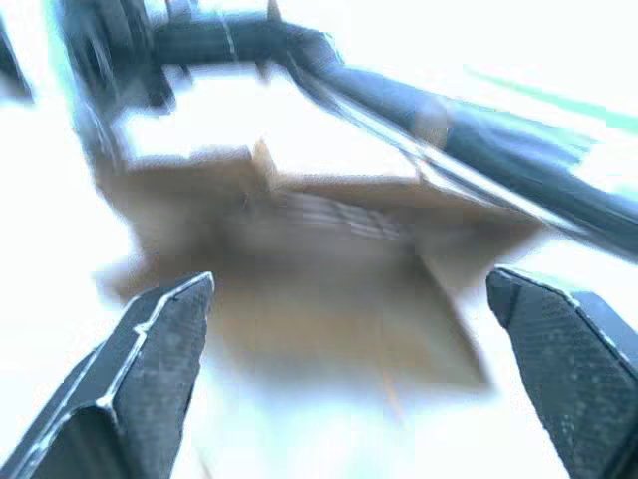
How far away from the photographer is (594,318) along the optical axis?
0.067m

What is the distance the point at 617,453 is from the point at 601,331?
0.065 feet

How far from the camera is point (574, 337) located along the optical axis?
70 mm

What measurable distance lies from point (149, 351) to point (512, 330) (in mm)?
81

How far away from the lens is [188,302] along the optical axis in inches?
3.38

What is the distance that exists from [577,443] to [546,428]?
0.012 meters

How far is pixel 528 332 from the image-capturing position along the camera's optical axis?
86 millimetres

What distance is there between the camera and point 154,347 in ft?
0.226

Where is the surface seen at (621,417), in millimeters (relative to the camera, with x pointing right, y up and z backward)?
(49, -29, -62)

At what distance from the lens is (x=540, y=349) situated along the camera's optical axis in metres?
0.081

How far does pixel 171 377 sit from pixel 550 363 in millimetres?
74

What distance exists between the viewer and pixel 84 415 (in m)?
0.057

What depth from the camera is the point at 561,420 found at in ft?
0.241

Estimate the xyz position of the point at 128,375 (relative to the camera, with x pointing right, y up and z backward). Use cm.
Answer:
(-2.9, -2.1, -6.1)

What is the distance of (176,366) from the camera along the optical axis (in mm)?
78

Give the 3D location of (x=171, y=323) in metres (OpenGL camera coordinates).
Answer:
(-0.028, -0.017, -0.077)
